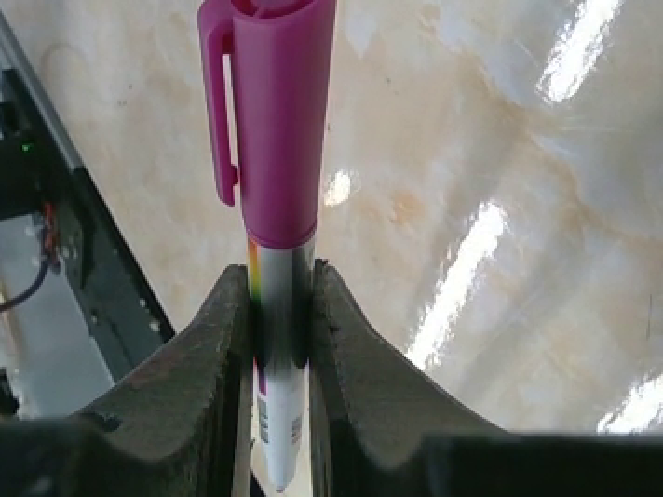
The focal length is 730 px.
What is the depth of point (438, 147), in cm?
20.1
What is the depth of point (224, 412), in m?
0.084
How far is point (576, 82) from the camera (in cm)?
15.9
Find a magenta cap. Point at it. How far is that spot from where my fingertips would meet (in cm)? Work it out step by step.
Where the fingertips would meet: at (287, 280), depth ≈ 14.9 cm
Magenta cap: at (270, 21), depth ≈ 7.3 cm
Forward = object depth − fingertip depth = 7.3 − 14.9 = -7.6 cm
Right of the fingertips ≈ 0.0 cm
Down from the fingertips ≈ -3.6 cm
Straight-line distance = √(forward² + right² + down²) = √((-7.6)² + 0.0² + (-3.6)²) = 8.4 cm
